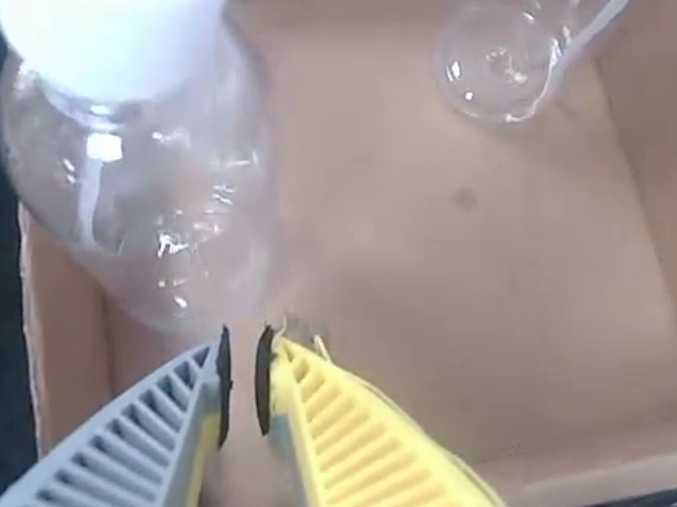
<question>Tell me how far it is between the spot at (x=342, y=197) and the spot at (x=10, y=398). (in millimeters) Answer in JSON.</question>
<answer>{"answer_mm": 106}</answer>
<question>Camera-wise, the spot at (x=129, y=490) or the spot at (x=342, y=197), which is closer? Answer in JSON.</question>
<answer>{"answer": "spot at (x=129, y=490)"}</answer>
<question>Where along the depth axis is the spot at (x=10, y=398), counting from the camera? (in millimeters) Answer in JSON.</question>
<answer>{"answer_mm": 180}</answer>
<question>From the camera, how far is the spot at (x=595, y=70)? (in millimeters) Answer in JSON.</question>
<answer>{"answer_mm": 222}</answer>
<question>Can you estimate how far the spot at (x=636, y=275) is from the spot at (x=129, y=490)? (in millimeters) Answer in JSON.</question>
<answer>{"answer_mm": 160}</answer>
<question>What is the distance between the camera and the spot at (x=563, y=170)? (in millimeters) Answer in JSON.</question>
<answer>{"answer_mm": 212}</answer>
